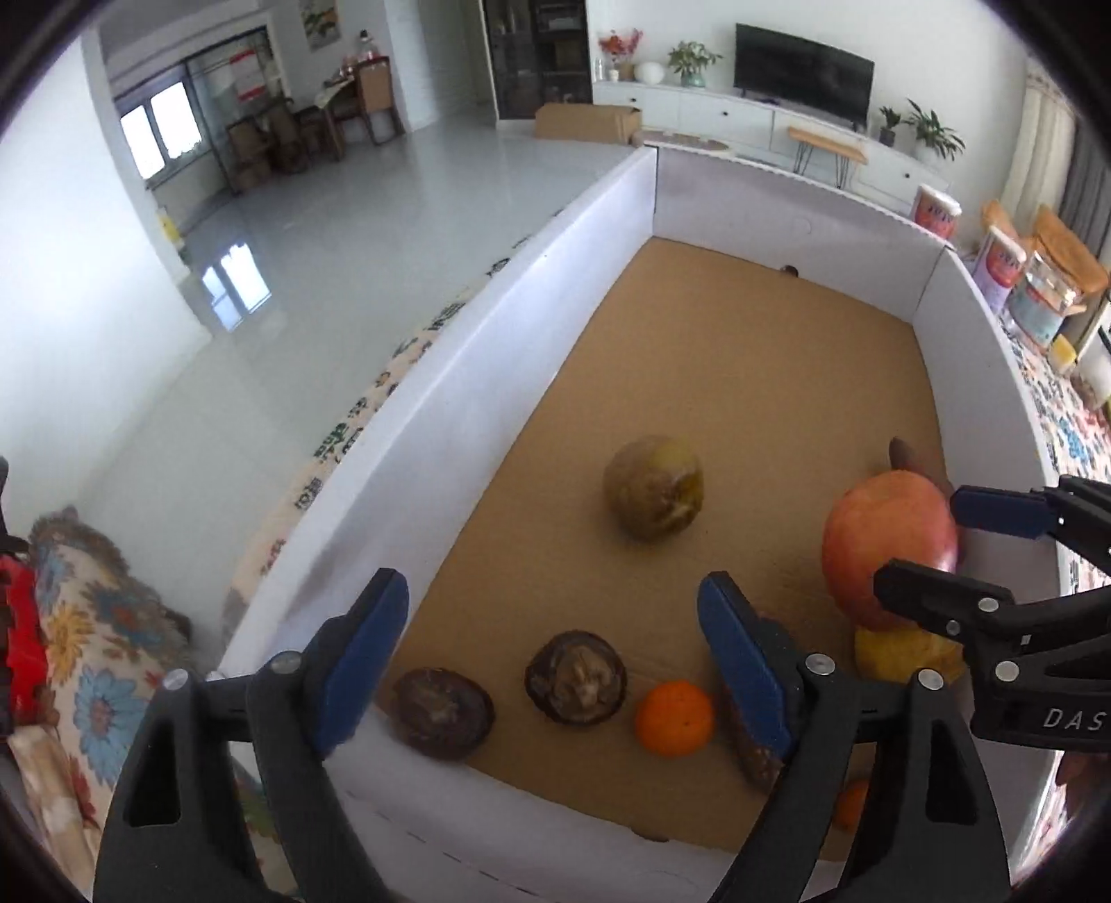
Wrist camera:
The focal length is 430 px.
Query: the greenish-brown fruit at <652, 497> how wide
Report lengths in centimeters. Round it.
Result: 5 centimeters
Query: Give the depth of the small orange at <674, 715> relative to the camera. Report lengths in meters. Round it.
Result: 0.14 meters
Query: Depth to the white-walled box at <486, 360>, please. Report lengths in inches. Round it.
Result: 7 inches
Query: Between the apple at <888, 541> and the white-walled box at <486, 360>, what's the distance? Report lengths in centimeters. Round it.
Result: 17 centimeters
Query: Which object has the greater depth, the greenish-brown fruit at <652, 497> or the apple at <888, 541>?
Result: the greenish-brown fruit
